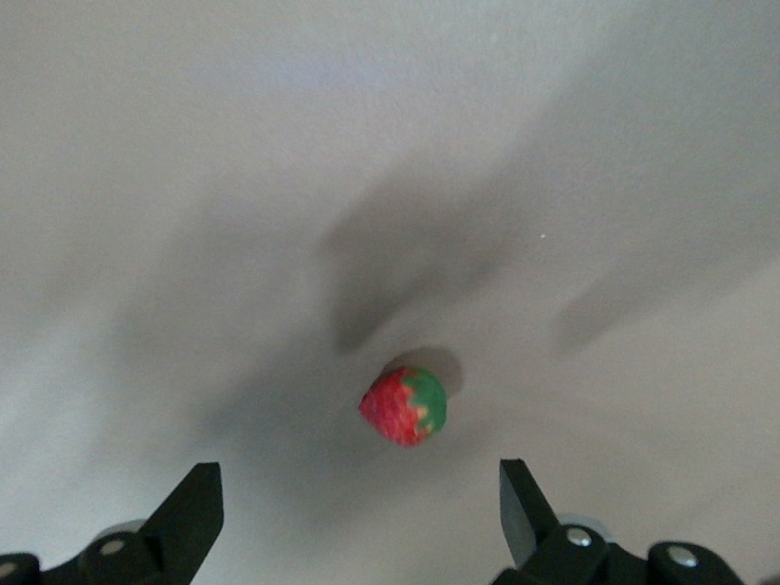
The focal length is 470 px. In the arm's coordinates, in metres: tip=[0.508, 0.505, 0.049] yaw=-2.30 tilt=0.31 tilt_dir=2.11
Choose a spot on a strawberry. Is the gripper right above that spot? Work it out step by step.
Strawberry: pixel (405, 405)
Where the gripper would land: (374, 400)
Gap right in the picture ~ 0.013 m
Gap up in the picture ~ 0.002 m
Picture right, in the arm's axes = (cos(yaw), sin(yaw)) = (cos(-2.30), sin(-2.30)) = (-0.666, -0.746)
Picture up, in the arm's axes = (-sin(yaw), cos(yaw)) = (0.746, -0.666)
Move = gap right * picture right + gap up * picture up = 0.013 * (-0.666, -0.746) + 0.002 * (0.746, -0.666) = (-0.007, -0.011) m
Target = tip + move = (0.508, 0.505) + (-0.007, -0.011) = (0.501, 0.494) m
Length of the move = sqrt((-0.007)**2 + (-0.011)**2) = 0.013 m
Lined up (within 0.02 m)? 0.013 < 0.02, so yes
